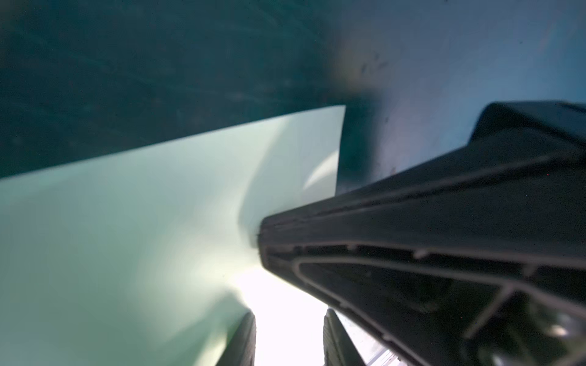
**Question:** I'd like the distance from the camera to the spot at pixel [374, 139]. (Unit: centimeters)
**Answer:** 9 centimeters.

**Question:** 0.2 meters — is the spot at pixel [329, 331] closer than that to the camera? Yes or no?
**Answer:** Yes.

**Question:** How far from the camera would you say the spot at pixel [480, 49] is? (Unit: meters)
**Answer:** 0.10 meters.

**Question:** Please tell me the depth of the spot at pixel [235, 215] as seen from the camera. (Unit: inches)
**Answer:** 3 inches.

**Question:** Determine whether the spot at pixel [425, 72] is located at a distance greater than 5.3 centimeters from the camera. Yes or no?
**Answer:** Yes.

